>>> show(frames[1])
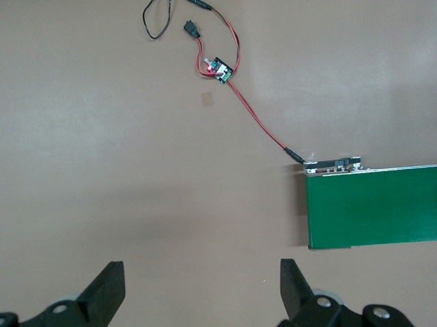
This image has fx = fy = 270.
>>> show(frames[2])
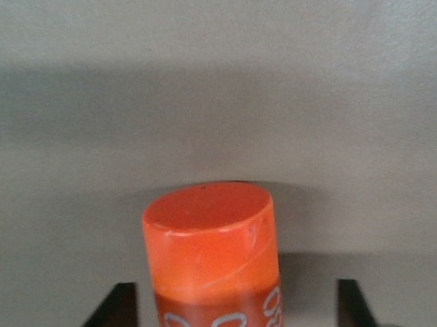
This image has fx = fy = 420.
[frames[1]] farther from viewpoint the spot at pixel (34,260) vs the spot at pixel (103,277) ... spot at pixel (34,260)
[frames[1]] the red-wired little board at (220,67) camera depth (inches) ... 22.0
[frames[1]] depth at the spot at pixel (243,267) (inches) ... 24.2
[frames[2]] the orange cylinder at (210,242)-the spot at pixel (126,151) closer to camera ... orange cylinder at (210,242)
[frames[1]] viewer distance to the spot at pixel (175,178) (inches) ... 23.6
